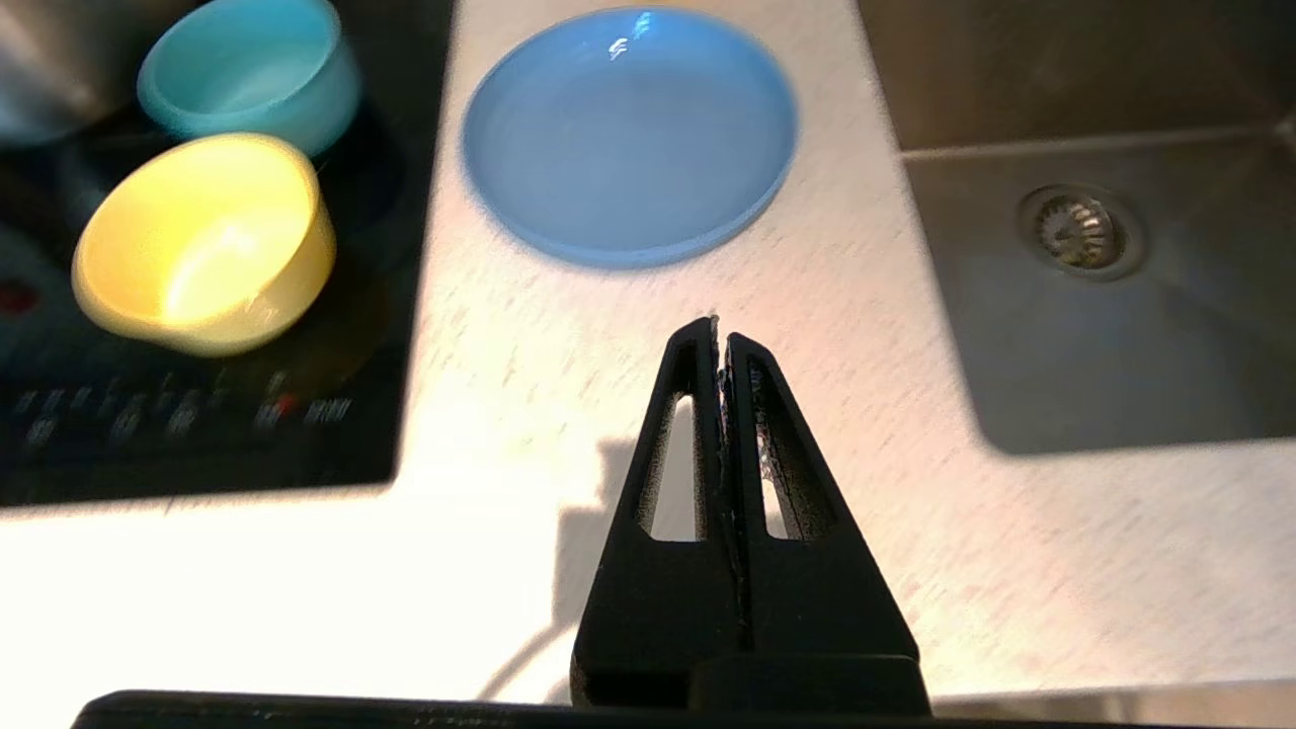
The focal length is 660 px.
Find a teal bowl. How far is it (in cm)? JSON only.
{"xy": [251, 73], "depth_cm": 43.3}
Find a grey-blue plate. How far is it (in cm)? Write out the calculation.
Position in the image: (630, 133)
Endpoints: (462, 139), (796, 139)
Size in pixels = 796 - 462 = 334 px
Physical size: about 20.2 cm
Distance from the camera = focal length * physical size / size in pixels = 660 * 20.2 / 334 = 39.9 cm
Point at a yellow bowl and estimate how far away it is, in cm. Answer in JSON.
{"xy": [204, 244], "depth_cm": 38.2}
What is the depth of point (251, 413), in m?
0.35
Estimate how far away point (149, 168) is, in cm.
35.5
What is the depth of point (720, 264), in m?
0.38
